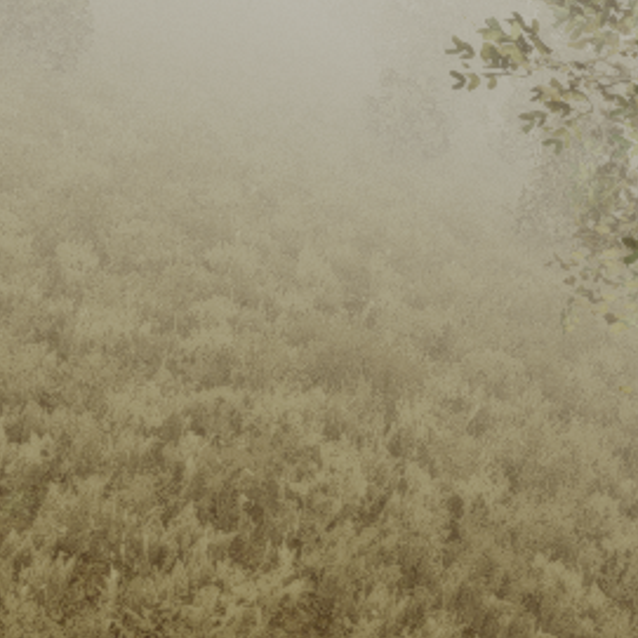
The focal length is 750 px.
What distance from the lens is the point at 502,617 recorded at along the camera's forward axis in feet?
16.1

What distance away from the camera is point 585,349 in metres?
9.16

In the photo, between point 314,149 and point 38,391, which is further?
point 314,149

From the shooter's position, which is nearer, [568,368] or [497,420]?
[497,420]

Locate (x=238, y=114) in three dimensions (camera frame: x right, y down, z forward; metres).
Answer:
(-1.69, -4.59, 16.49)

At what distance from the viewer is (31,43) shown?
15.9m

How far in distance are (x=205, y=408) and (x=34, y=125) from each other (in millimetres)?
6753

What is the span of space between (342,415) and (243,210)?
4.40 m

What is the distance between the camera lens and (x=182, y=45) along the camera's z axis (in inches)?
901

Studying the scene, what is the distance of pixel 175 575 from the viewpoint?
469 centimetres

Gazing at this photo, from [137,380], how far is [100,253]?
2570mm

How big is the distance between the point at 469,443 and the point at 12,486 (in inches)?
128

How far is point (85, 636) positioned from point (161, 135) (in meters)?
9.66

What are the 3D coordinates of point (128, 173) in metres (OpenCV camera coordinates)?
(-2.51, -2.05, 10.47)

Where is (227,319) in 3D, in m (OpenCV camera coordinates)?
(-0.89, -0.06, 8.01)

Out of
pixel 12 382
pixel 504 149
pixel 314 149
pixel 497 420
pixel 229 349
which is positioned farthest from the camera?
pixel 504 149

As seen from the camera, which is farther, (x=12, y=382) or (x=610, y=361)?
(x=610, y=361)

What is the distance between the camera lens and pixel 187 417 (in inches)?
239

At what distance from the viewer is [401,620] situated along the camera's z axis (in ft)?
16.3

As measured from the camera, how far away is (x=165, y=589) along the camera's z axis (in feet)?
15.1

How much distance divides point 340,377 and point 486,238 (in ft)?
20.1

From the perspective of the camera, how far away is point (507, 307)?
10062mm

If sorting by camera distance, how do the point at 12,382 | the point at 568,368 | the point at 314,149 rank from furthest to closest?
the point at 314,149, the point at 568,368, the point at 12,382
